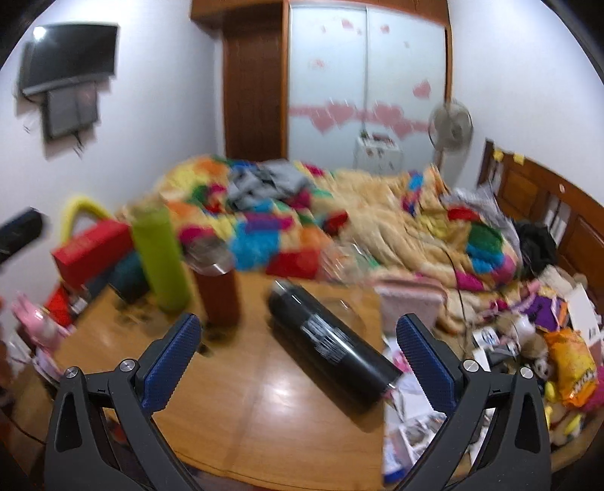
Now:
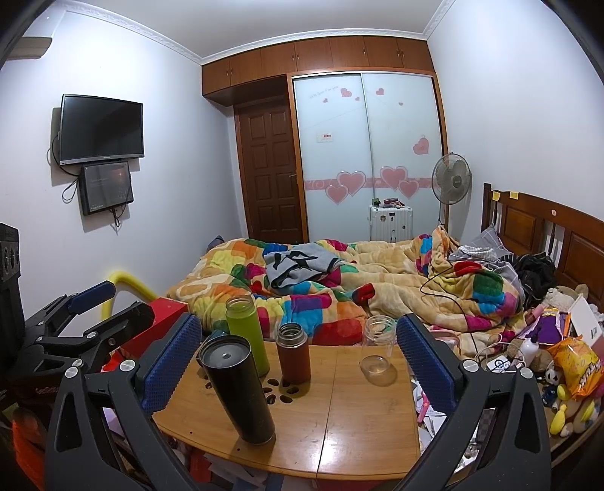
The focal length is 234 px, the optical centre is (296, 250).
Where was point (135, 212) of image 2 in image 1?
[103, 136]
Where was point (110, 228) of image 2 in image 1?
[74, 153]
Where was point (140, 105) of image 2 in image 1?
[116, 28]
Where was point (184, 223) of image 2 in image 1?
[155, 145]
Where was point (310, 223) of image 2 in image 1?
[290, 149]
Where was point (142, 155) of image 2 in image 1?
[114, 77]
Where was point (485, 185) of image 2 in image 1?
[487, 142]
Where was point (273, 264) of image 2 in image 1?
[236, 182]
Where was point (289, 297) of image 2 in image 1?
[244, 217]
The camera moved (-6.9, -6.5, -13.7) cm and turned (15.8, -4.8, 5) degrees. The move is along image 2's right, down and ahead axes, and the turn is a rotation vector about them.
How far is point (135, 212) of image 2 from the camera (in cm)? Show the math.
Match in image 1: (103, 136)
Lens distortion: too large to triangulate
Estimated depth ≈ 138.3 cm
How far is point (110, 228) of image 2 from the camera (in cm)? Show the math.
Match in image 1: (74, 153)
Lens distortion: too large to triangulate
Estimated depth ≈ 115.7 cm
